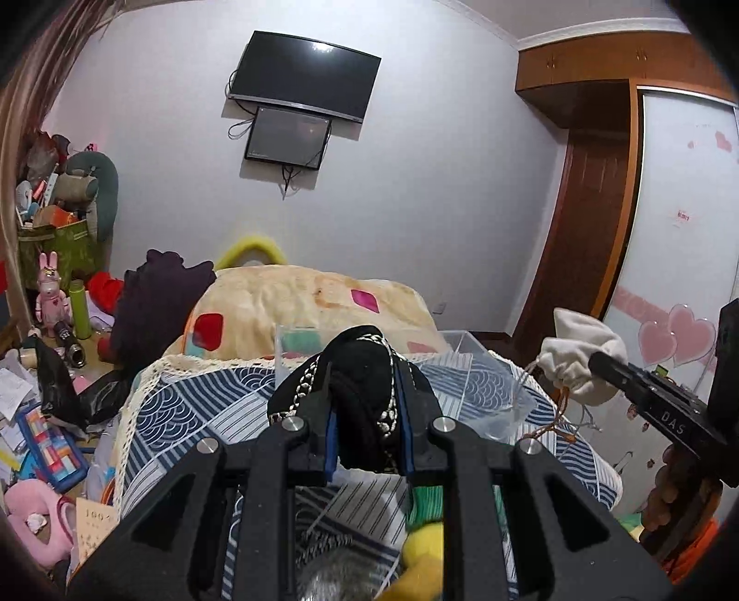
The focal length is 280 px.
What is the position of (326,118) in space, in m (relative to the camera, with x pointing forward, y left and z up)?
(1.225, 0.223, 0.923)

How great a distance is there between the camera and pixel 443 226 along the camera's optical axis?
1.758 meters

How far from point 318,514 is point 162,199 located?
5.246 feet

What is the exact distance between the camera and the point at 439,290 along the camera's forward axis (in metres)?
1.953

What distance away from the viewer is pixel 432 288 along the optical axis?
1925 mm

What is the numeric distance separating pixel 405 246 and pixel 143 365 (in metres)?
1.529

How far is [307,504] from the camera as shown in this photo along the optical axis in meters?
0.189

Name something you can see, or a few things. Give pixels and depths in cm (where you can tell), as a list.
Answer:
- yellow sponge [425,541]
- clear plastic bin [462,370]
- metal chain [388,418]
- blue patterned bedspread [194,407]: 24.8 cm

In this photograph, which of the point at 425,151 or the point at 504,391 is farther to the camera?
the point at 425,151

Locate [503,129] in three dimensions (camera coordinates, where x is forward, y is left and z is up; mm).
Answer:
(1594, -945, 1204)

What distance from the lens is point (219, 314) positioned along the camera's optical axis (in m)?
0.591

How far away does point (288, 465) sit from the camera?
6.5 cm

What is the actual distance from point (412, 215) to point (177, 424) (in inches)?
64.54

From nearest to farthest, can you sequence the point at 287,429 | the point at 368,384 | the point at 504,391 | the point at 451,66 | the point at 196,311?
1. the point at 287,429
2. the point at 368,384
3. the point at 504,391
4. the point at 196,311
5. the point at 451,66

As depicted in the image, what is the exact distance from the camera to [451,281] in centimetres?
195.4

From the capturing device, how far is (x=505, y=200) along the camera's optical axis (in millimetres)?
1833

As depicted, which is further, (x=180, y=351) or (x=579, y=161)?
(x=579, y=161)

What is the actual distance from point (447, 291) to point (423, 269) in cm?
27.5
